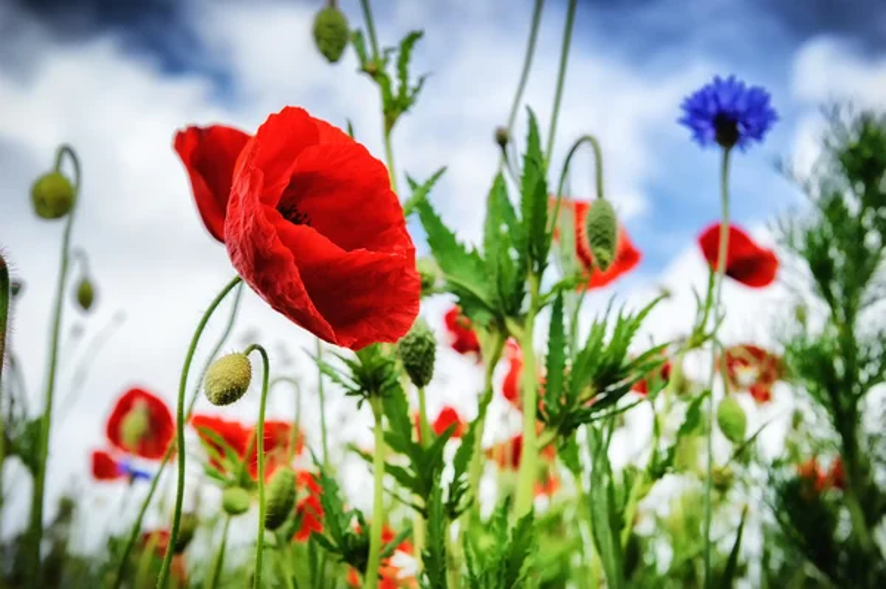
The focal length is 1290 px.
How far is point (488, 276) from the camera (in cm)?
39.7
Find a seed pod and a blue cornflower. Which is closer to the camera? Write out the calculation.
Seed pod: at (601, 233), depth ≈ 43.3 cm
Blue cornflower: at (728, 112), depth ≈ 49.7 cm
Depths: 43.3 < 49.7
Answer: seed pod
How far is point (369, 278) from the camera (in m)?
0.299
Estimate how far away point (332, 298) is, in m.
0.301
